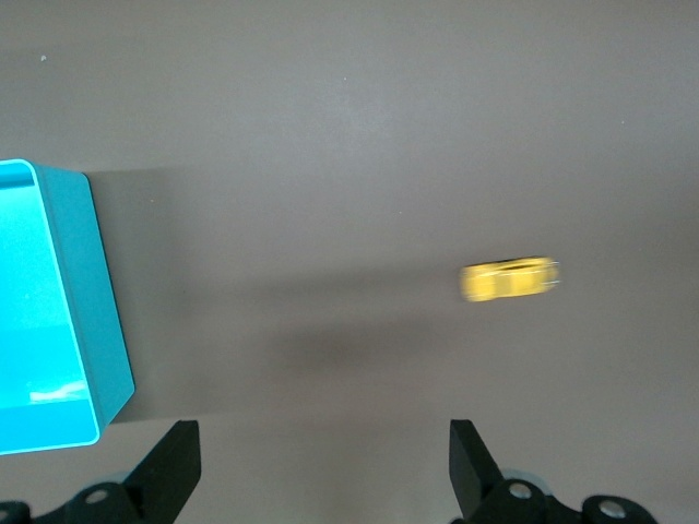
Q: To reach the yellow beetle car from the image centre, should the gripper move towards or away from the image's right edge?
A: towards
Q: Does dragging the yellow beetle car rightward take it away from the middle of the image?
A: yes
